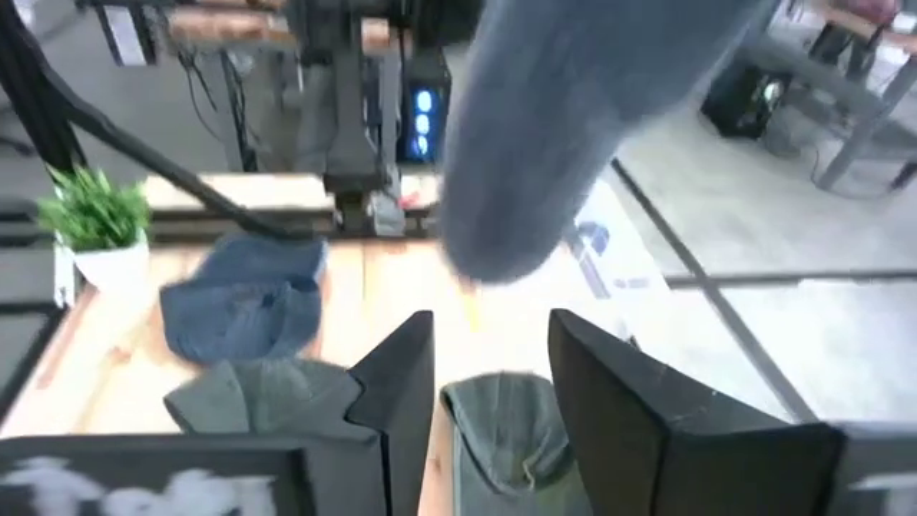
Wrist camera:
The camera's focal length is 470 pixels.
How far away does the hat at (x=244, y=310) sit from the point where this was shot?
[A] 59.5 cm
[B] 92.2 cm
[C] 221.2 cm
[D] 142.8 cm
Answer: [A]
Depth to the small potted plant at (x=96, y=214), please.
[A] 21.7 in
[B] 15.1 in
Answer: [A]
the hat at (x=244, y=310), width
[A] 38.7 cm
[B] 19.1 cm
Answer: [B]
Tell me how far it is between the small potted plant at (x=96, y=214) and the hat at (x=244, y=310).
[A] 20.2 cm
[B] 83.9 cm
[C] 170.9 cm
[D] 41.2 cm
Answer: [A]
